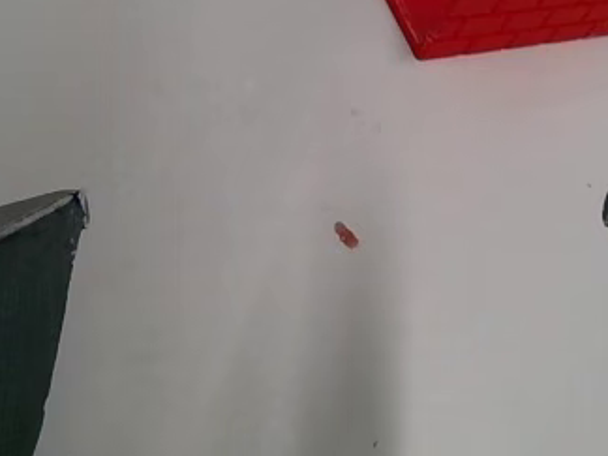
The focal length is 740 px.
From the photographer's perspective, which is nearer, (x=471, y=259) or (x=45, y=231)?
(x=45, y=231)

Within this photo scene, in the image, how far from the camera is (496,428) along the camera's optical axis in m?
0.159

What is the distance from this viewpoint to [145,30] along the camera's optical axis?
0.606 feet

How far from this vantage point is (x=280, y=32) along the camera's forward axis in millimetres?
197

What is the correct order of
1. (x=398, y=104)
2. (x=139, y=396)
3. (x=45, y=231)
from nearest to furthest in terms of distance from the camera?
(x=45, y=231) < (x=139, y=396) < (x=398, y=104)

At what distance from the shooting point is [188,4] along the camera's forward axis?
0.631 ft

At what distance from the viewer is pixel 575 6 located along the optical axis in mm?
208

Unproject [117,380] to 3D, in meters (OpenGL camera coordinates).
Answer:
(-0.035, -0.029, -0.143)

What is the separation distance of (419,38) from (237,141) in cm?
6.4

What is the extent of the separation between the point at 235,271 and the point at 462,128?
0.255ft

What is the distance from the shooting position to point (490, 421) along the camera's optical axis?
16.0cm

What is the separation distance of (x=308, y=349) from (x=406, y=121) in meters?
0.070

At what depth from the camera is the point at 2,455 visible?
75mm

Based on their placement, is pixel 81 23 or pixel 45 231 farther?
pixel 81 23

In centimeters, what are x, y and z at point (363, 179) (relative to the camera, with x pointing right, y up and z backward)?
(1.4, 1.2, -18.1)

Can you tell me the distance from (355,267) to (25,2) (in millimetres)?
104

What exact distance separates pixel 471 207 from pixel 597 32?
86 mm

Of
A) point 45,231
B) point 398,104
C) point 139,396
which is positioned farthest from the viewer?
point 398,104

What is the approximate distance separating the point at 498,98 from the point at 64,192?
0.457 ft

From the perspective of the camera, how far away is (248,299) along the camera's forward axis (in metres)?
0.159

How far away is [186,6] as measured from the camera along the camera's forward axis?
19.2 centimetres

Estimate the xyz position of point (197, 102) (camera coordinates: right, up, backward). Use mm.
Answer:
(-26, 31, -179)

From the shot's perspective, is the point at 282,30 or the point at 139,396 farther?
the point at 282,30
